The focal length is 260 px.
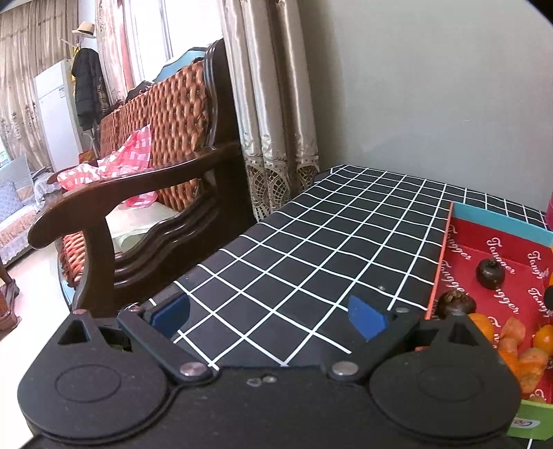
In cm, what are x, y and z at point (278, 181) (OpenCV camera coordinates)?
(1.6, -12.3, 58.0)

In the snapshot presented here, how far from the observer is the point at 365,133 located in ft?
1.756

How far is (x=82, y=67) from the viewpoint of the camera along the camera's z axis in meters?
1.207

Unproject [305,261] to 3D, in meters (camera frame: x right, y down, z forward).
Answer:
(0.039, 0.031, 0.296)

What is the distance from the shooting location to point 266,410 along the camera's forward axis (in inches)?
1.81

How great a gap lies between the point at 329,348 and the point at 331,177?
1.283ft

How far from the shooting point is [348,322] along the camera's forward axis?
212 millimetres

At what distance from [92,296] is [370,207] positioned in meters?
0.595

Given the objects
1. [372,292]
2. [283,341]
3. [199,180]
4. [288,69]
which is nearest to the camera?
[283,341]

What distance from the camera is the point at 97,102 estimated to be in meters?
1.338

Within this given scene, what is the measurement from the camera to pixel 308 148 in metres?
0.576

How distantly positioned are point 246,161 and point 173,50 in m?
0.912

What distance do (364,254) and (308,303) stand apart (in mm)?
100

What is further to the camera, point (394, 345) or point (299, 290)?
point (299, 290)

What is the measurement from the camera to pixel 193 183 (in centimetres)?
70.3

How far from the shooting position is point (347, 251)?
0.298m

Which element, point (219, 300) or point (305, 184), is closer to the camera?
point (219, 300)

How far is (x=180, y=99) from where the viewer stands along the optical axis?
2.267 ft

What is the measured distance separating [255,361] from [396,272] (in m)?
0.173

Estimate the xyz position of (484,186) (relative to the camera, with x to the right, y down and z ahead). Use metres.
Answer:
(0.445, -0.101, 0.391)

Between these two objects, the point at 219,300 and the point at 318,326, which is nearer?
the point at 318,326

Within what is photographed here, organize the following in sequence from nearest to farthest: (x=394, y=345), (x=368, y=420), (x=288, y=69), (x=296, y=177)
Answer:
(x=368, y=420) → (x=394, y=345) → (x=288, y=69) → (x=296, y=177)

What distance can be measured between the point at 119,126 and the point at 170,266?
1.078 m
